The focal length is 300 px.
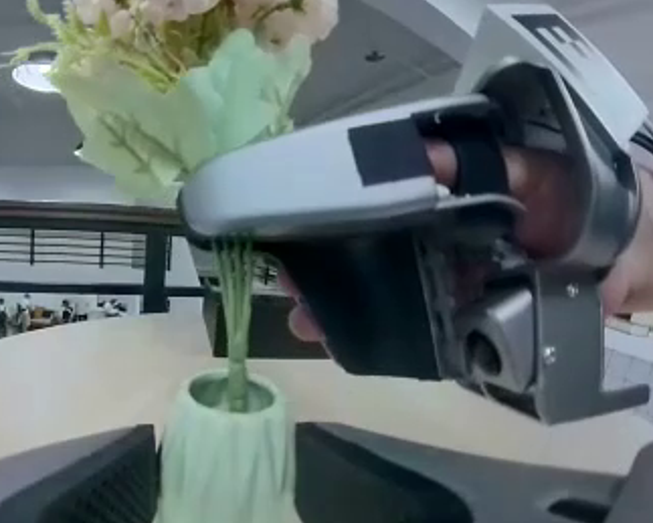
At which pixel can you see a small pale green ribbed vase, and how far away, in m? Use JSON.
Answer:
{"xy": [225, 505], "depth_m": 0.074}

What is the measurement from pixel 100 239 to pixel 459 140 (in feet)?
20.373

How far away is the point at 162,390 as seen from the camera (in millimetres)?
282

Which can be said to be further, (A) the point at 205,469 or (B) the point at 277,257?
(B) the point at 277,257

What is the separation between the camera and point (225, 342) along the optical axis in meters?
0.405

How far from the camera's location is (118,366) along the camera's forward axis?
0.306 meters

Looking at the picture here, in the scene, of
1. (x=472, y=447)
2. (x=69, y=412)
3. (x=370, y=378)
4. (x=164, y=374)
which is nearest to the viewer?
(x=69, y=412)

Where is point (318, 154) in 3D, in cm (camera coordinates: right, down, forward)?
(-0.1, -2.9, 8.2)

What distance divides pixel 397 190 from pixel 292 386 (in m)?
0.337

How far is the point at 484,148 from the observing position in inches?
3.67

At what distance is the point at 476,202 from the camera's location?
0.289 feet

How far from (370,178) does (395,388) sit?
388mm

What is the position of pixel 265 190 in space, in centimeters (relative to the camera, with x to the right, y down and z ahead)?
(-1.6, -2.0, 8.3)

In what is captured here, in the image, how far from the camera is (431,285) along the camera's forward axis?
116mm

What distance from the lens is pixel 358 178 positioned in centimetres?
8.1

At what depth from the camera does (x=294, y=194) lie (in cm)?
8.2

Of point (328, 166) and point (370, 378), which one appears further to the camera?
point (370, 378)

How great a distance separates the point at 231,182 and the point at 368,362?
95 mm
